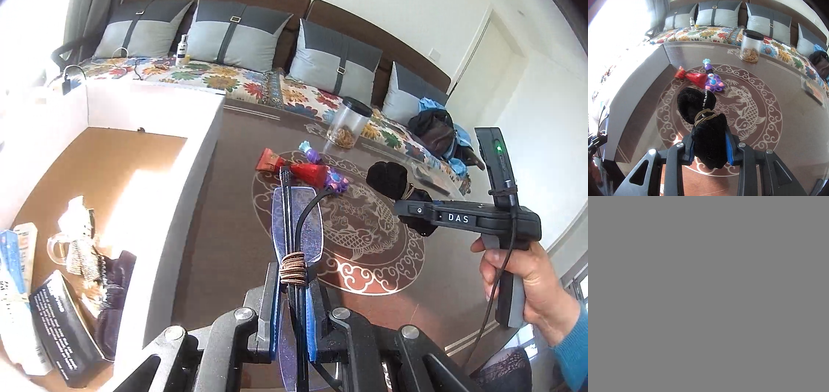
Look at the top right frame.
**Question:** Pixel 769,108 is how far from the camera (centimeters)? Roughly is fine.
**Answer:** It's roughly 21 cm from the lens.

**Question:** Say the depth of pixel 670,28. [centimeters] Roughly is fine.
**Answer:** I'd estimate 97 cm.

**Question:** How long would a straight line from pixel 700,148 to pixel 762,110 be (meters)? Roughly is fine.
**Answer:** Somewhere around 0.20 m.

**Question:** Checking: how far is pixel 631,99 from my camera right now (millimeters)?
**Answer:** Pixel 631,99 sits about 226 mm away.

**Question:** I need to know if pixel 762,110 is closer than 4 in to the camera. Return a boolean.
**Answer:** False

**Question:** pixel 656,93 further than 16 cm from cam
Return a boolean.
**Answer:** True

